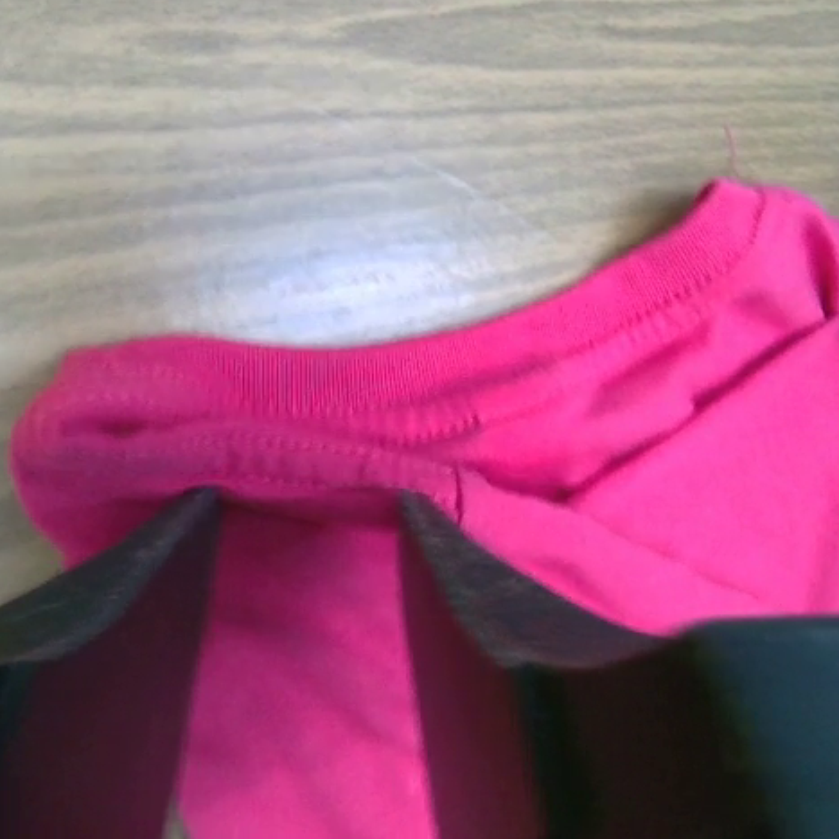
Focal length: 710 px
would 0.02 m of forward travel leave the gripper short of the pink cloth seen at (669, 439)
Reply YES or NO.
YES.
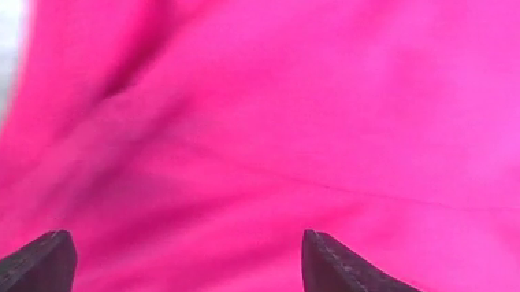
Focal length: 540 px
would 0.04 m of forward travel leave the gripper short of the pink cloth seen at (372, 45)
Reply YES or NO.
YES.
